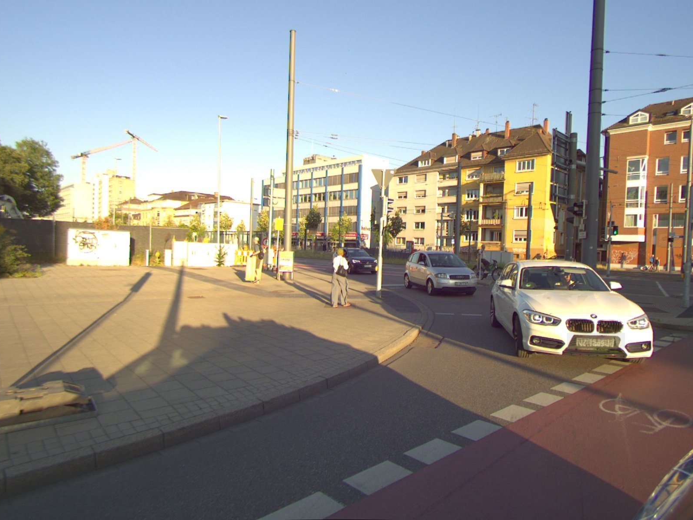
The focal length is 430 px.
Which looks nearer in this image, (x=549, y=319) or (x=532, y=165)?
(x=549, y=319)

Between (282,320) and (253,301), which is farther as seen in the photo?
(253,301)

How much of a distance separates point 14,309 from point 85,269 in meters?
11.1

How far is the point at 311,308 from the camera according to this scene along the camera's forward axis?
1077 centimetres

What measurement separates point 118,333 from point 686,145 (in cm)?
6205

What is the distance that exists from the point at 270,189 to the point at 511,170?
158 ft

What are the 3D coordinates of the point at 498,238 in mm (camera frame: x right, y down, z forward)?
(23804, -3227, 67450)

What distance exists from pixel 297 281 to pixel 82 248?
12012 mm

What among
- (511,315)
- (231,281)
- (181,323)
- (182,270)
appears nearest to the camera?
(511,315)

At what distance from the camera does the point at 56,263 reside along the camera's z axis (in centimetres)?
2158

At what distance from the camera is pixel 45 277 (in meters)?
15.7

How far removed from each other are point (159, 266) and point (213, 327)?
55.6ft

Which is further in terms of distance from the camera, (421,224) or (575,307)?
(421,224)

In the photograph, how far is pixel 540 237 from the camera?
5983cm

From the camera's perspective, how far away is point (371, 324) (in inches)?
336

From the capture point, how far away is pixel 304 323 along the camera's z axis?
27.8 ft

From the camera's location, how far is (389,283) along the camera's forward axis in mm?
18788

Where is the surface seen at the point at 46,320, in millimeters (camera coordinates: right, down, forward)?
(-5652, 1096, 8044)

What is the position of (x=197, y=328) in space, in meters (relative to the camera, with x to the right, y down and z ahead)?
(-2.68, 1.17, 7.70)

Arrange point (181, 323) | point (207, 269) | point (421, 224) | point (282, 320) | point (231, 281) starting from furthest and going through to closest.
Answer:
point (421, 224)
point (207, 269)
point (231, 281)
point (282, 320)
point (181, 323)

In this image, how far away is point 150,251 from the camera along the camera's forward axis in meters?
25.8

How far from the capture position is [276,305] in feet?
36.6

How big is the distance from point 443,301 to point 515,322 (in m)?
5.99
